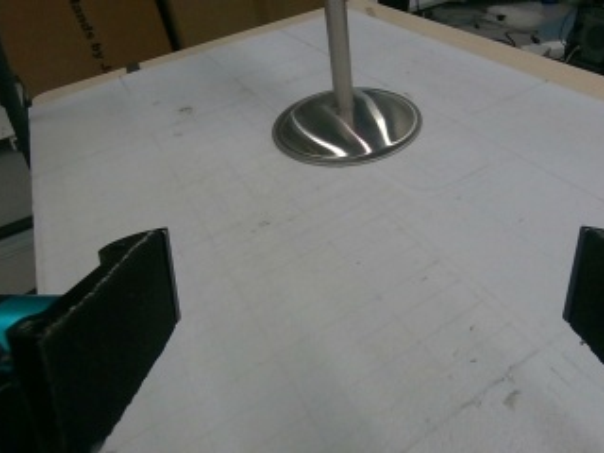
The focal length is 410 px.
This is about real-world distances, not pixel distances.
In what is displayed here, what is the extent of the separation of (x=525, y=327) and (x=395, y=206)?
12.6 centimetres

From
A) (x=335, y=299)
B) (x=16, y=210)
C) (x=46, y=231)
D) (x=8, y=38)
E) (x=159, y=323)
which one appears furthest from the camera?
(x=8, y=38)

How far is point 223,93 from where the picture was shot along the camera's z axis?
1.652 feet

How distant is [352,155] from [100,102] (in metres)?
0.36

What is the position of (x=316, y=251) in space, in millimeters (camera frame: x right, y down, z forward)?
(10, 18, 286)

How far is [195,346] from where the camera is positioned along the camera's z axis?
245mm

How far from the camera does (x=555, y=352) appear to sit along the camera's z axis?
20.6 centimetres

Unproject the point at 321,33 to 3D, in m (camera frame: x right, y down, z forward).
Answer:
(0.030, -0.291, 0.614)

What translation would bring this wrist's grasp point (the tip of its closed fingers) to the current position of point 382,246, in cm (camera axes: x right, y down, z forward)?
(4.0, 0.7, 16.8)

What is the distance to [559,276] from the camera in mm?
239

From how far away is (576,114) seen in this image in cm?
36.3

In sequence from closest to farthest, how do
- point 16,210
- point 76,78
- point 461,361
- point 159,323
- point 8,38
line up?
point 159,323 < point 461,361 < point 16,210 < point 8,38 < point 76,78

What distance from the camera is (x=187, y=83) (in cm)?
53.9

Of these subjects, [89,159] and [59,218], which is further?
[89,159]

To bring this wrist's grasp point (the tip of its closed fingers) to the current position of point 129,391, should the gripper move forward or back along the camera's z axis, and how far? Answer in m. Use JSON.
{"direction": "back", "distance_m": 0.037}

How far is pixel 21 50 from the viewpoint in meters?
1.64

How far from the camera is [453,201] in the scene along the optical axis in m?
0.30

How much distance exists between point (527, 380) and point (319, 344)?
0.11 meters

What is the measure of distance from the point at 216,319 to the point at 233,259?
5.0cm

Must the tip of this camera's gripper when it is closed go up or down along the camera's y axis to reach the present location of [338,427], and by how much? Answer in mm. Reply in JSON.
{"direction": "down", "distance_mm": 91}

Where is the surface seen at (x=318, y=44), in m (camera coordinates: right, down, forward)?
(0.023, -0.259, 0.581)

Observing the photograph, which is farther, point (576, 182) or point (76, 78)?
point (76, 78)

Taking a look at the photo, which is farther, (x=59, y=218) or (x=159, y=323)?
(x=59, y=218)

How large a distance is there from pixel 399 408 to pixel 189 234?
198 mm

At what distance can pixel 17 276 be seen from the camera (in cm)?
124.3

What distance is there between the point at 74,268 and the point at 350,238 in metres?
0.20

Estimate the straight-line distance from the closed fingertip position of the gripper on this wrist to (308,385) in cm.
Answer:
13.0
